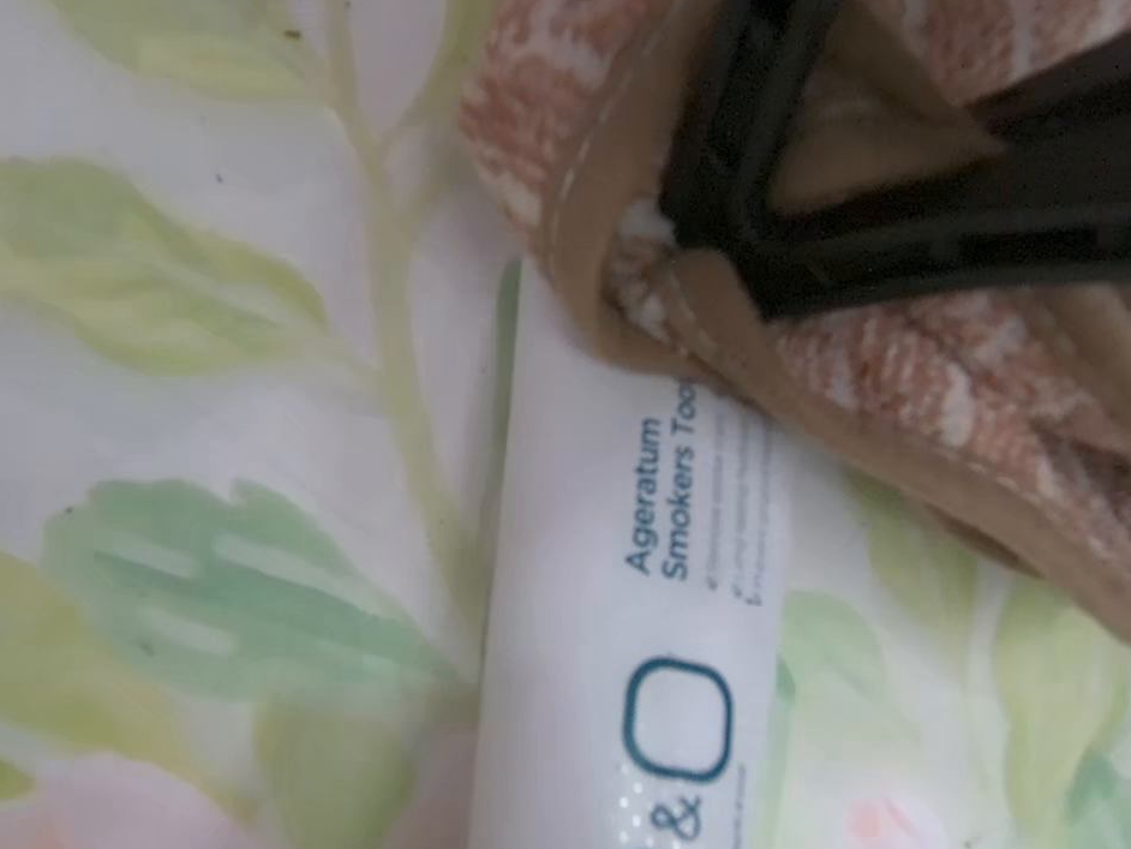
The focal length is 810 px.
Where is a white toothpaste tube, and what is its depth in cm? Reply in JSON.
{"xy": [632, 635], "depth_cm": 8.9}
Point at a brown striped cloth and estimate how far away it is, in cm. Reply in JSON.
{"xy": [1081, 420], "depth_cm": 9.4}
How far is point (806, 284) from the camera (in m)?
0.09
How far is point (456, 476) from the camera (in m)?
0.10
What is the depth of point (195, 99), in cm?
9.8
